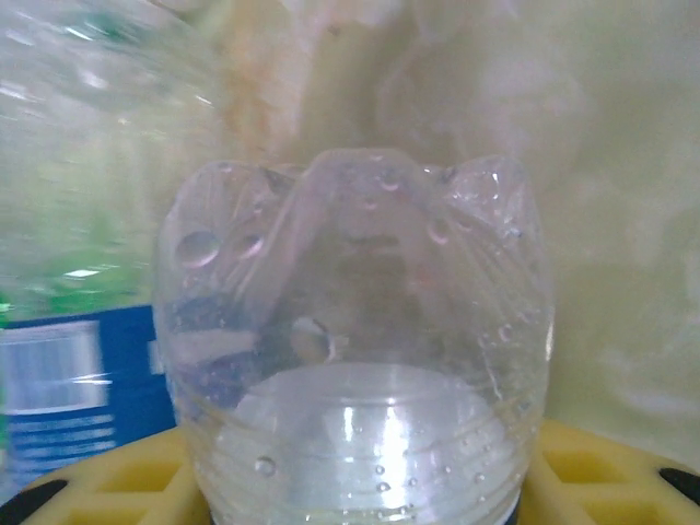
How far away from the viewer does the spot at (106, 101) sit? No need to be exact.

17 cm

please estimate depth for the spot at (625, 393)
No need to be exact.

10 cm

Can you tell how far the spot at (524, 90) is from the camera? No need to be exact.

10 cm

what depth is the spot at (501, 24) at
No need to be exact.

10 cm

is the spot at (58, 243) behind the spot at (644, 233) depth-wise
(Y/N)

Y

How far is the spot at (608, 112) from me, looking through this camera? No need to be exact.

10 cm

